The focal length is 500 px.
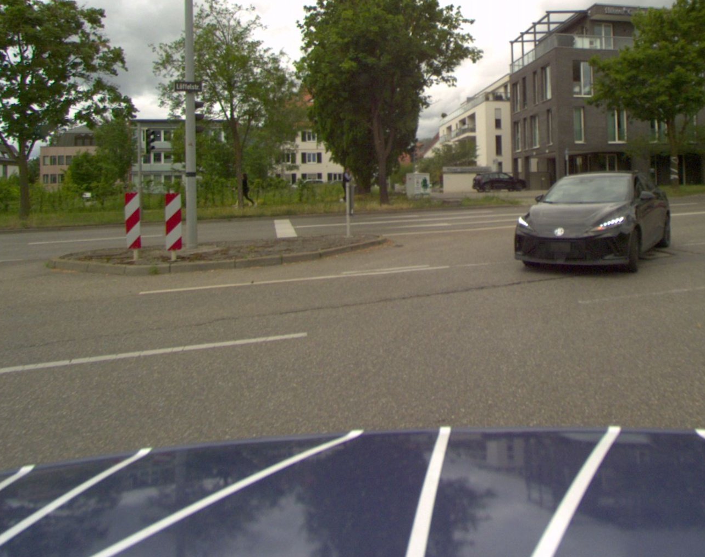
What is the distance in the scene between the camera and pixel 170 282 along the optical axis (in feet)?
29.9

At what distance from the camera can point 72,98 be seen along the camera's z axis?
2146cm

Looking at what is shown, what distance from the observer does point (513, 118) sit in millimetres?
41457

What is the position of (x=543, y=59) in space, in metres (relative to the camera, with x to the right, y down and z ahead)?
(14.69, -16.56, 34.12)

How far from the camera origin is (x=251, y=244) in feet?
40.8

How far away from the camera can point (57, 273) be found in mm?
10351

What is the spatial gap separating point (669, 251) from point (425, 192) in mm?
19749

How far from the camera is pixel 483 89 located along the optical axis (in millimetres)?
57642

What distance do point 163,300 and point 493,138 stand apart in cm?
4729

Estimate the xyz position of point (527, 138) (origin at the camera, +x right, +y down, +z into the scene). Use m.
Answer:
(14.88, -11.56, 39.08)

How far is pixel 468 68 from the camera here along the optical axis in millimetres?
21182

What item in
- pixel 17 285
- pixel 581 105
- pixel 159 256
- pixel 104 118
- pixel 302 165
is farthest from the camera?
pixel 302 165

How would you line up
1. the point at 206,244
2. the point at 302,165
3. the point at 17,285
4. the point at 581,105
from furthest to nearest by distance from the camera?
the point at 302,165, the point at 581,105, the point at 206,244, the point at 17,285

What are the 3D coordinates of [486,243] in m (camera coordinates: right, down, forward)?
(2.94, -0.72, 10.49)

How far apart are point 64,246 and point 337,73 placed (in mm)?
11624

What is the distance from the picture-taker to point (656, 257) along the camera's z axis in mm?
8031

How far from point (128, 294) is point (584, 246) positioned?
6.84 metres

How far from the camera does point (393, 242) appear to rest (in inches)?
495

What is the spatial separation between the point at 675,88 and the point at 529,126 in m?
19.5

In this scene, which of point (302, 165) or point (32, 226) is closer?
point (32, 226)

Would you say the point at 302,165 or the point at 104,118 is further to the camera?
the point at 302,165

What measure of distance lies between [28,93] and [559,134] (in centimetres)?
2968

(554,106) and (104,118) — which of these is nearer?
(104,118)
